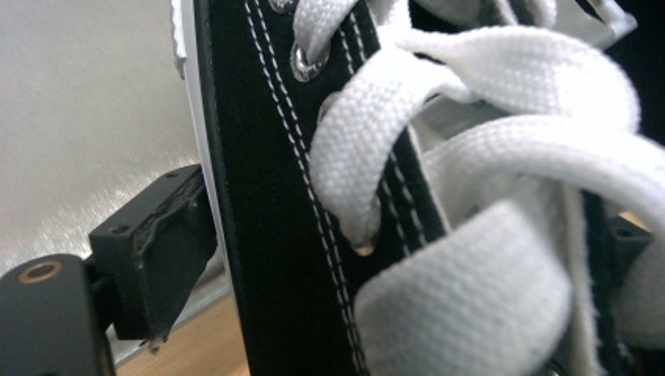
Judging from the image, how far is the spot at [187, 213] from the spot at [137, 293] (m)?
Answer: 0.020 m
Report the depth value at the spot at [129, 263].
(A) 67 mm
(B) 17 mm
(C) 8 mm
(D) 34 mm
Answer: A
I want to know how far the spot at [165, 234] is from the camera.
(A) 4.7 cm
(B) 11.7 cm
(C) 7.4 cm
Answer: C
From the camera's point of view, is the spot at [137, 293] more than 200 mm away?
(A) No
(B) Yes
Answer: A
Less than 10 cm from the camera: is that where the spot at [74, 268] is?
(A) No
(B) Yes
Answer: B
